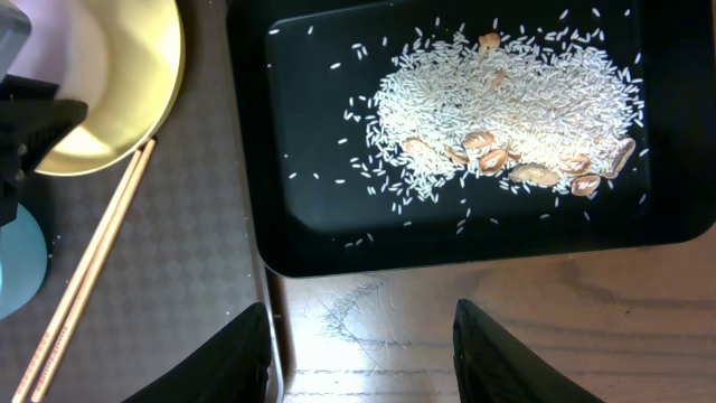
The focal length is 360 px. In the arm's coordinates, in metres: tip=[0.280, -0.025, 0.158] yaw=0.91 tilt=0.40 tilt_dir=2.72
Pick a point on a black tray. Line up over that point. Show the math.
Black tray: pixel (314, 214)
Spot straight below the gripper: (378, 239)
Gap right in the picture ≈ -0.046 m
Gap up in the picture ≈ 0.017 m
Picture right, in the arm's axes = (cos(yaw), sin(yaw)) = (cos(0.91), sin(0.91)) = (0.614, 0.790)
Picture up, in the arm's axes = (-sin(yaw), cos(yaw)) = (-0.790, 0.614)
Move = gap right * picture right + gap up * picture up = -0.046 * (0.614, 0.790) + 0.017 * (-0.790, 0.614) = (-0.042, -0.026) m
Goal = tip + move = (0.280, -0.025) + (-0.042, -0.026) = (0.238, -0.051) m
Length of the move = sqrt((-0.042)^2 + (-0.026)^2) = 0.049 m
Already lined up (within 0.02 m)? 0.049 >= 0.02, so no
